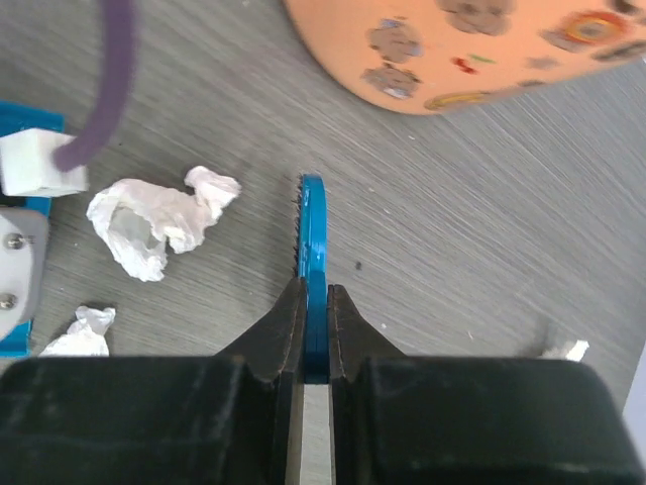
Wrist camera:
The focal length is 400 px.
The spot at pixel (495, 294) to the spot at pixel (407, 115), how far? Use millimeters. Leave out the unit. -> 182
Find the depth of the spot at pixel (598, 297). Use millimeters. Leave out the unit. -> 434
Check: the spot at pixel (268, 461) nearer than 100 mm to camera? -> Yes
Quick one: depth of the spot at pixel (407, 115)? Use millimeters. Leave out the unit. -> 314
